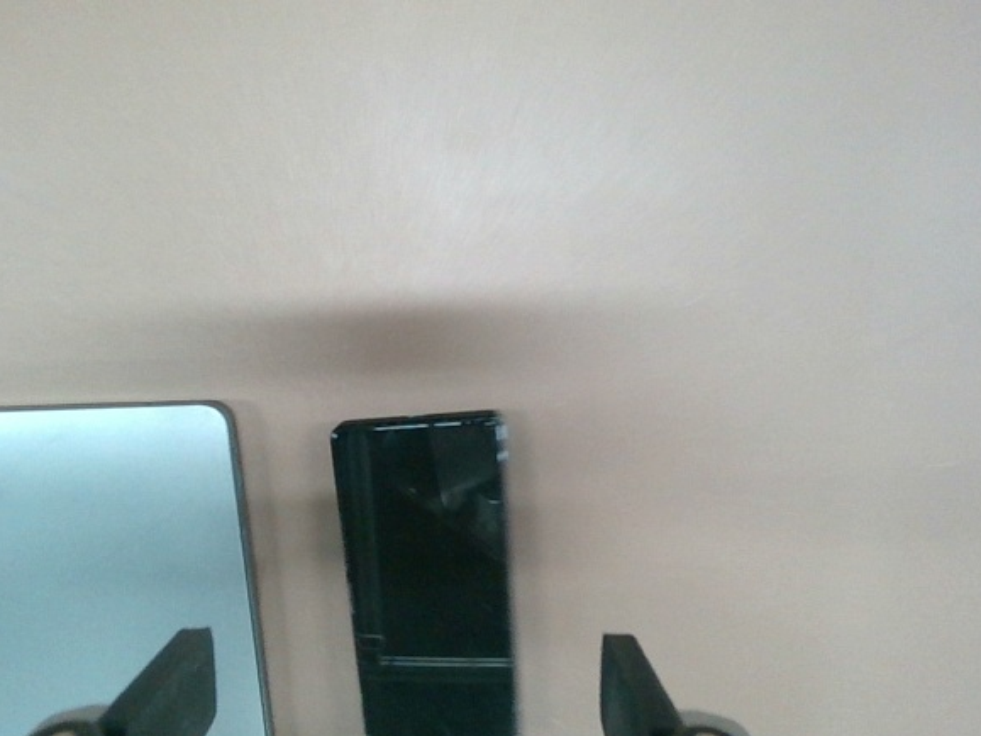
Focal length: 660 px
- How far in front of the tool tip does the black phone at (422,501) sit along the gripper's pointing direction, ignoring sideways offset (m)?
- 0.117 meters along the approach axis.
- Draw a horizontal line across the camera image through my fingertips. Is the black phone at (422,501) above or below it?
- The black phone at (422,501) appears above the fingertips in the camera image.
